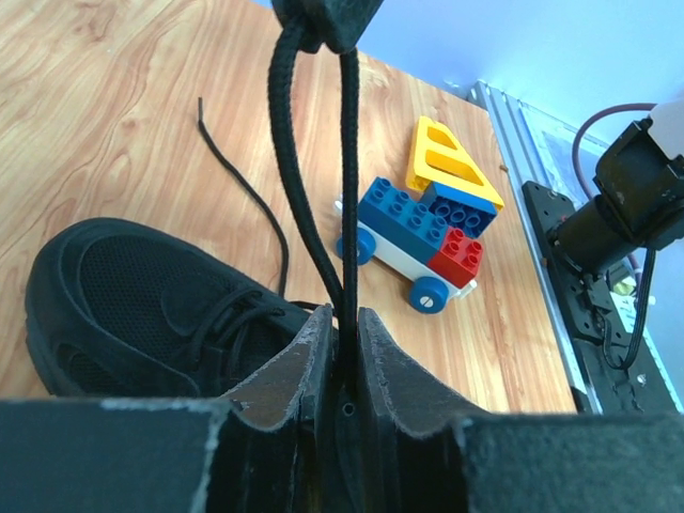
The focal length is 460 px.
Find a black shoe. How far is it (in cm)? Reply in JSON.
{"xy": [153, 323], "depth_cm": 18.1}
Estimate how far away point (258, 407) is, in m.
0.071
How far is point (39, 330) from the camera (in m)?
0.189
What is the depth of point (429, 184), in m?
0.397
